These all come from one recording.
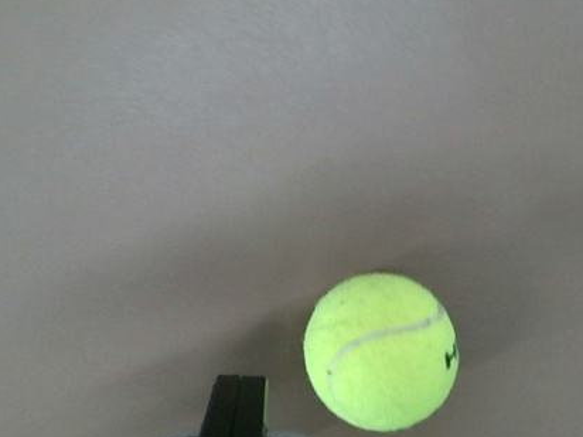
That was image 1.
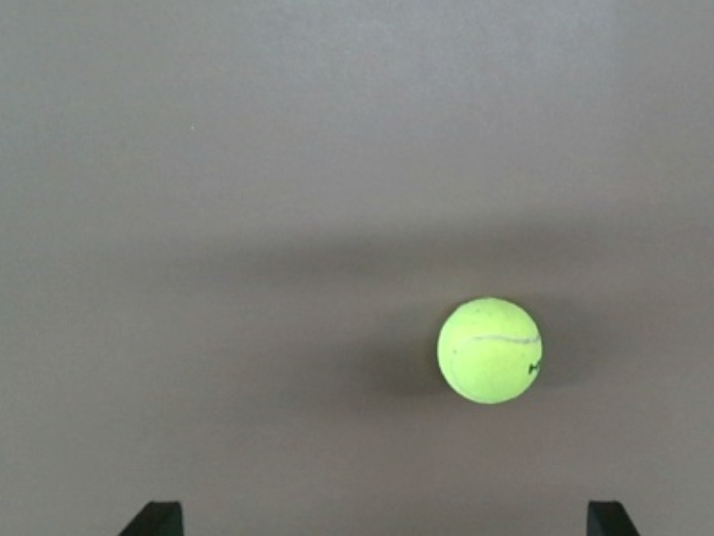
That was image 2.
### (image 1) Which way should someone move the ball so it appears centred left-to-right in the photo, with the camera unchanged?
left

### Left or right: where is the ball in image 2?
right

